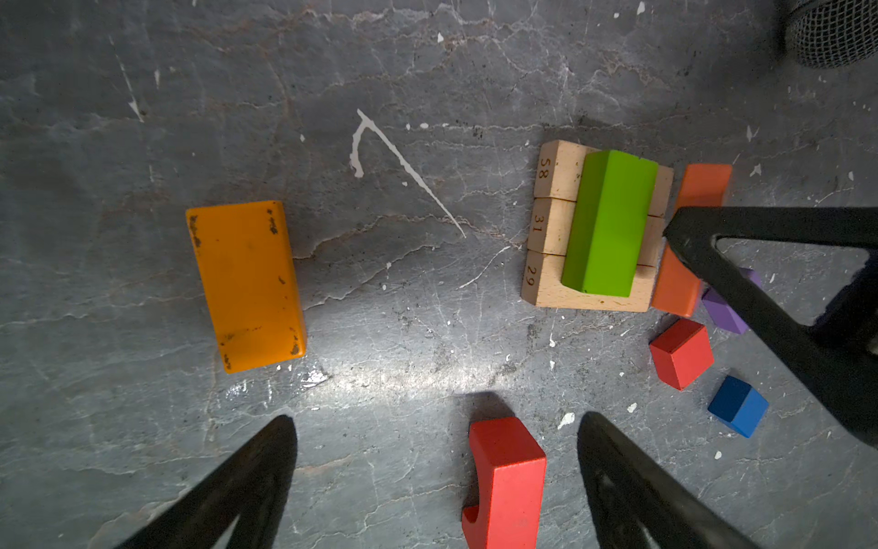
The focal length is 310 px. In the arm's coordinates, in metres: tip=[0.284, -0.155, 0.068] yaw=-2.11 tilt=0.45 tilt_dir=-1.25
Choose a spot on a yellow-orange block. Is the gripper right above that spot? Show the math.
Yellow-orange block: pixel (247, 285)
Spot straight below the gripper: (399, 356)
Error right in the picture ~ -0.059 m
Error up in the picture ~ 0.040 m
Picture right, in the arm's axes = (cos(yaw), sin(yaw)) = (cos(-2.11), sin(-2.11)) = (-0.513, -0.858)
Picture up, in the arm's axes = (-sin(yaw), cos(yaw)) = (0.858, -0.513)
Move = error right * picture right + error up * picture up = -0.059 * (-0.513, -0.858) + 0.040 * (0.858, -0.513) = (0.065, 0.030) m
New position = tip + move = (0.284, -0.155) + (0.065, 0.030) = (0.349, -0.125) m
Length of the move = sqrt(0.065**2 + 0.030**2) = 0.072 m
Lined up (within 0.02 m)? 0.072 >= 0.02, so no
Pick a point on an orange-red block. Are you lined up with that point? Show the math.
Orange-red block: pixel (703, 183)
Spot straight below the gripper: (399, 356)
Error right in the picture ~ 0.119 m
Error up in the picture ~ 0.075 m
Picture right, in the arm's axes = (cos(yaw), sin(yaw)) = (cos(-2.11), sin(-2.11)) = (-0.513, -0.858)
Picture up, in the arm's axes = (-sin(yaw), cos(yaw)) = (0.858, -0.513)
Move = error right * picture right + error up * picture up = 0.119 * (-0.513, -0.858) + 0.075 * (0.858, -0.513) = (0.003, -0.141) m
New position = tip + move = (0.284, -0.155) + (0.003, -0.141) = (0.287, -0.296) m
Length of the move = sqrt(0.003**2 + (-0.141)**2) = 0.141 m
Lined up (within 0.02 m)? 0.141 >= 0.02, so no
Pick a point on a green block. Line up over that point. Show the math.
Green block: pixel (611, 223)
Spot straight below the gripper: (399, 356)
Error right in the picture ~ 0.090 m
Error up in the picture ~ 0.060 m
Picture right, in the arm's axes = (cos(yaw), sin(yaw)) = (cos(-2.11), sin(-2.11)) = (-0.513, -0.858)
Picture up, in the arm's axes = (-sin(yaw), cos(yaw)) = (0.858, -0.513)
Move = error right * picture right + error up * picture up = 0.090 * (-0.513, -0.858) + 0.060 * (0.858, -0.513) = (0.005, -0.108) m
New position = tip + move = (0.284, -0.155) + (0.005, -0.108) = (0.289, -0.263) m
Length of the move = sqrt(0.005**2 + (-0.108)**2) = 0.108 m
Lined up to begin with (within 0.02 m)? 0.108 >= 0.02, so no
